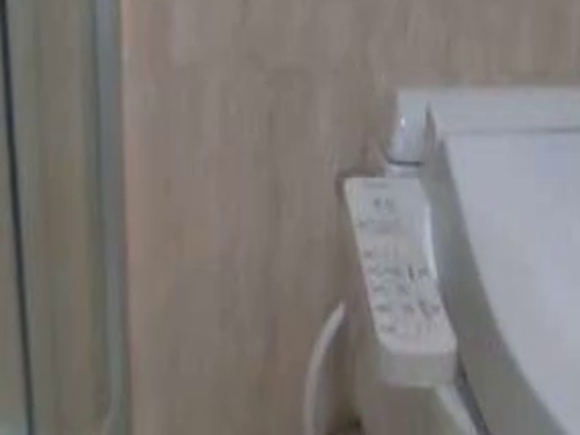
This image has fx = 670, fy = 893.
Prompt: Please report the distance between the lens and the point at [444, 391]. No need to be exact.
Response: It's about 0.64 m away.

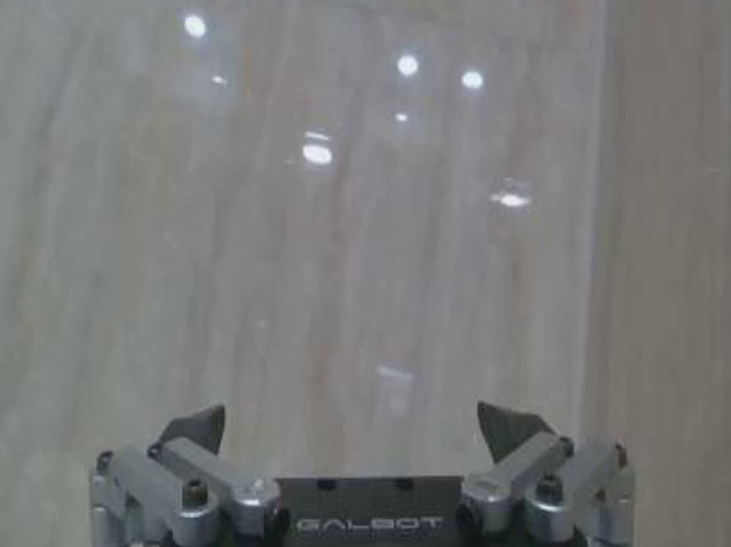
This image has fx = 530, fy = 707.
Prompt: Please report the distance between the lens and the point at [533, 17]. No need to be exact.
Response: It's about 0.73 m away.

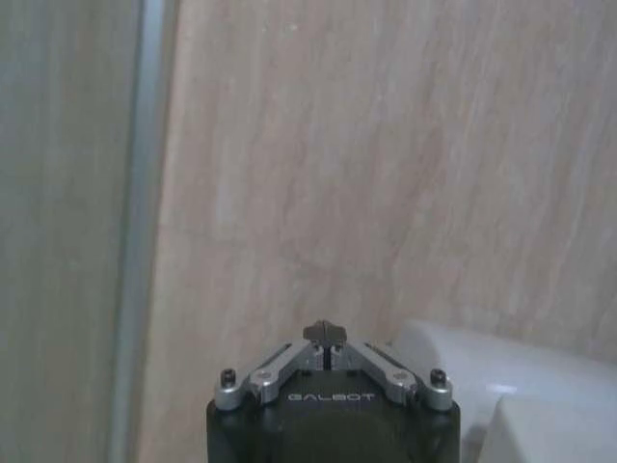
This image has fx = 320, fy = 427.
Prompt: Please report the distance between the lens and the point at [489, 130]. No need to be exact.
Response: It's about 0.49 m away.

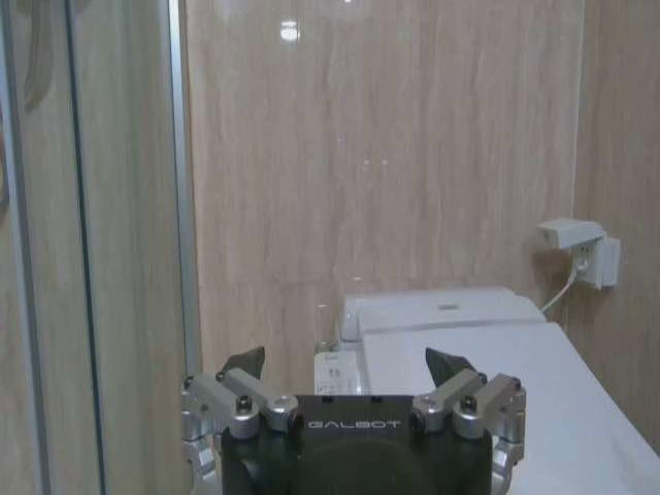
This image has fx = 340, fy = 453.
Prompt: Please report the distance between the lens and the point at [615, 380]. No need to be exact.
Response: It's about 0.86 m away.

